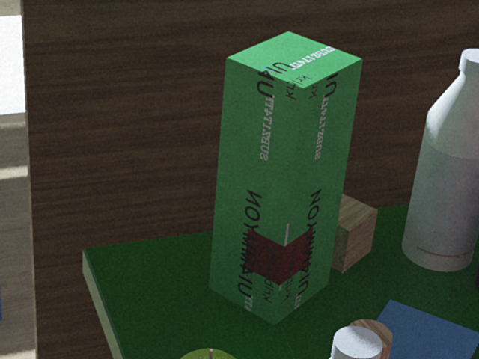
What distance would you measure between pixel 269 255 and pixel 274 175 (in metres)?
0.073

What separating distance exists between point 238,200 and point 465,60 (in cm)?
22.5

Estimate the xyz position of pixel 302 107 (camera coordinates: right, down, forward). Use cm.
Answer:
(4.6, -5.2, 69.4)

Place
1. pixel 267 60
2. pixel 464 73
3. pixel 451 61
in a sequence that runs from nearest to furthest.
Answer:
pixel 267 60, pixel 464 73, pixel 451 61

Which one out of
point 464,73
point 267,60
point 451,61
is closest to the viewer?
point 267,60

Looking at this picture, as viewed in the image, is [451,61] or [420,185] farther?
[451,61]

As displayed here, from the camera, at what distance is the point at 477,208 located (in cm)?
85.4

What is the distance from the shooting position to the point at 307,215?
76.6cm

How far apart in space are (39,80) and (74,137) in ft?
0.272

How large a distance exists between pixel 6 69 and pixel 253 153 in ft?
3.722

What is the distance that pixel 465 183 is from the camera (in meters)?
0.833

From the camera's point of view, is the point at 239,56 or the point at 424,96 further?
the point at 424,96

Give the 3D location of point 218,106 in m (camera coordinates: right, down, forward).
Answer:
(-0.024, -0.086, 1.131)

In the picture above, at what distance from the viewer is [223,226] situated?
2.599 feet

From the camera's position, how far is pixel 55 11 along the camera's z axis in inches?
39.47

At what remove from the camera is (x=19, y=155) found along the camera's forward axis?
2409mm

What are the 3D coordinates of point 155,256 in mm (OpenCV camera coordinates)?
(-76, 70, 867)

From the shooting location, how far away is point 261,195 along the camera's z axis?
751 mm

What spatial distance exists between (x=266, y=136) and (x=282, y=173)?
0.099ft

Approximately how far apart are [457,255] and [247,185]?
235 mm

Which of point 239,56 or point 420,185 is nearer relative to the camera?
point 239,56

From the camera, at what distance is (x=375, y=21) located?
1145mm

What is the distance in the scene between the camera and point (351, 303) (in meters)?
0.831
